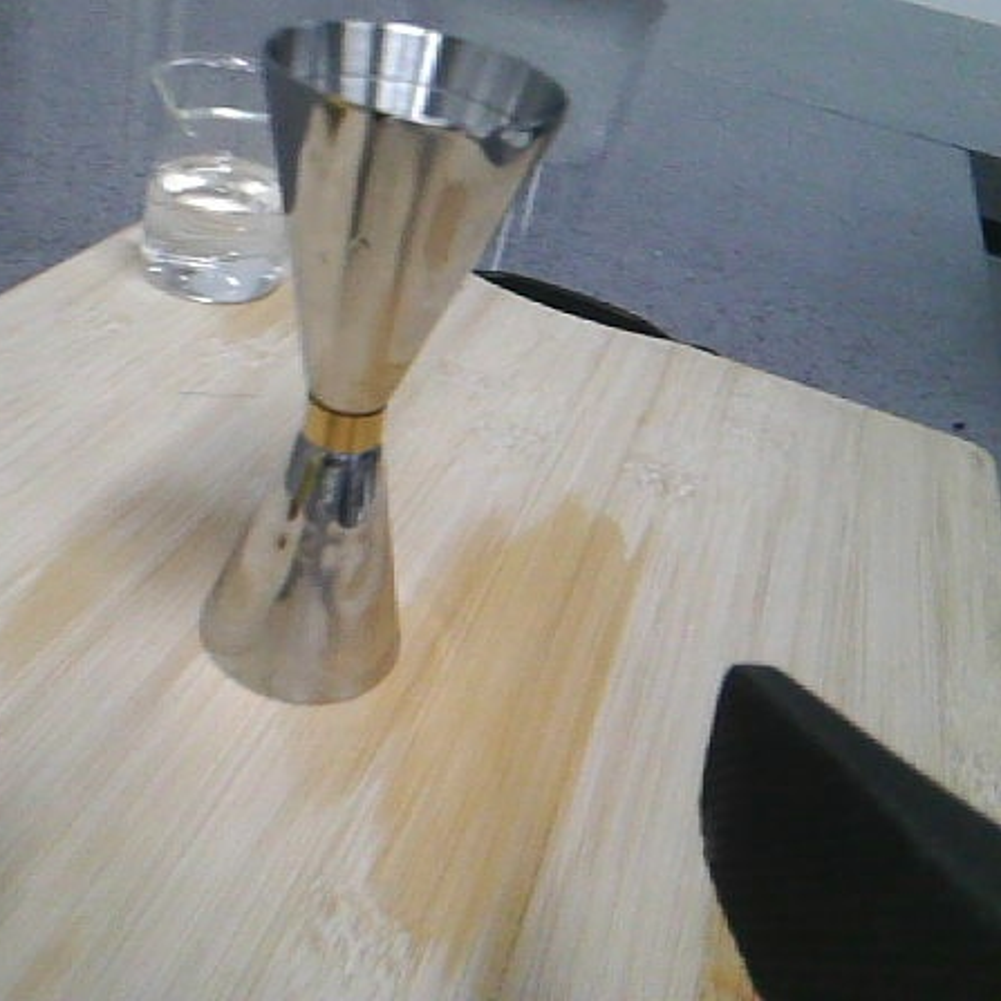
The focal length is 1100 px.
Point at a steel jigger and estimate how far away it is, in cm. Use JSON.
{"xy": [410, 128], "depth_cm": 14.8}
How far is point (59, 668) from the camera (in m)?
0.206
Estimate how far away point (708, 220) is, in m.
0.520
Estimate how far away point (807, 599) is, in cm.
26.3
